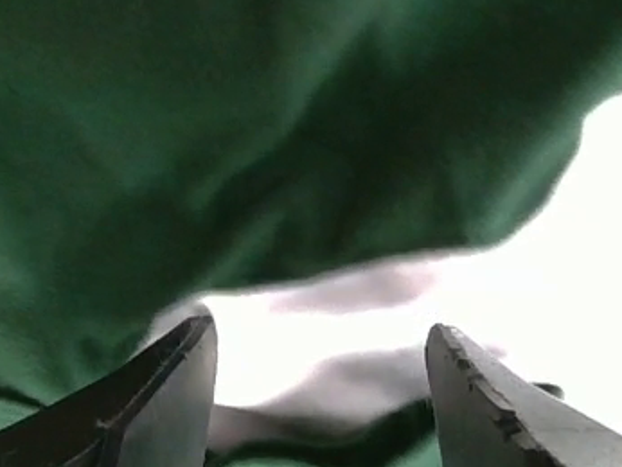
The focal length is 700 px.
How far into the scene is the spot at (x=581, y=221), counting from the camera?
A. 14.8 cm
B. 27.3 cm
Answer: A. 14.8 cm
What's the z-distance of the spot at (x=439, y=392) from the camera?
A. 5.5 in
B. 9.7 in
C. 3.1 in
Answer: A. 5.5 in
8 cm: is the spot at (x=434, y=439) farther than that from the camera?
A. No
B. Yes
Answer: B. Yes
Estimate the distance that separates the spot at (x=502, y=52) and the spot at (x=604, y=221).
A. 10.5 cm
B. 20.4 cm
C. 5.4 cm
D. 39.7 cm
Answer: C. 5.4 cm
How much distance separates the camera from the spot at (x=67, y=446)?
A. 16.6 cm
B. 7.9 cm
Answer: B. 7.9 cm
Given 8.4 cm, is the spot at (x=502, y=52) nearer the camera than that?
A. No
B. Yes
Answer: A. No
